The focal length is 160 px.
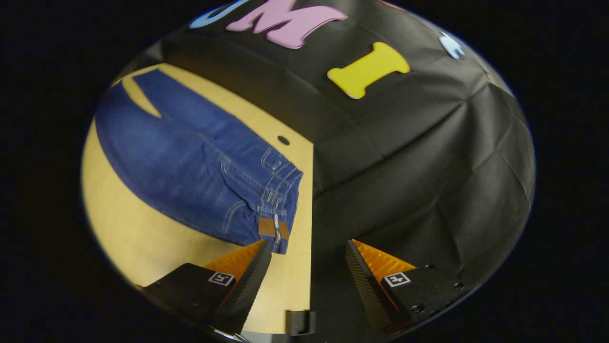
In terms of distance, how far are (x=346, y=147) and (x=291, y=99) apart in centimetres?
31.3

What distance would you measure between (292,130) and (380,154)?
1.253ft

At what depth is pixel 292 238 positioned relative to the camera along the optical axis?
27.8 centimetres

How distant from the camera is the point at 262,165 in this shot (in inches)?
14.09

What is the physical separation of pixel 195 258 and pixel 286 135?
20.10 inches

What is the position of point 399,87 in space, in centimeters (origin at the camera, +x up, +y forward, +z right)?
(35.0, 37.3, 33.1)

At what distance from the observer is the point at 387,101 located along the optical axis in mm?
428

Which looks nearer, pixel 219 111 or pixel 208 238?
pixel 208 238

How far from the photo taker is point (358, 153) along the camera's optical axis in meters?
0.614

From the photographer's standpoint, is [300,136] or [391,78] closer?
[391,78]

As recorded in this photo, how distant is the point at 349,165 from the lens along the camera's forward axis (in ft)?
2.086

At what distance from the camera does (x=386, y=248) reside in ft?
1.445

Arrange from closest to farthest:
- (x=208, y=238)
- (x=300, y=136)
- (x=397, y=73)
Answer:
1. (x=208, y=238)
2. (x=397, y=73)
3. (x=300, y=136)

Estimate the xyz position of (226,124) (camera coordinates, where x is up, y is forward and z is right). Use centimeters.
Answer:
(15.6, 35.3, -21.4)

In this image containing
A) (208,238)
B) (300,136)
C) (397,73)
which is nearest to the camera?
(208,238)

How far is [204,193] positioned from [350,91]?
0.523 meters

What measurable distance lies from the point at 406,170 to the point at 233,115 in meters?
0.632

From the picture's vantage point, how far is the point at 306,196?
0.395 meters

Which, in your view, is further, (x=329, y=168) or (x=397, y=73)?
(x=329, y=168)

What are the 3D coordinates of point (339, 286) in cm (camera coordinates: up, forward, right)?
(-50.5, 44.4, 13.6)

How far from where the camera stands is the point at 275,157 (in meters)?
0.412

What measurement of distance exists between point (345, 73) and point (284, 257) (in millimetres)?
585

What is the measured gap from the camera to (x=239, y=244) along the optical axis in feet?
0.648
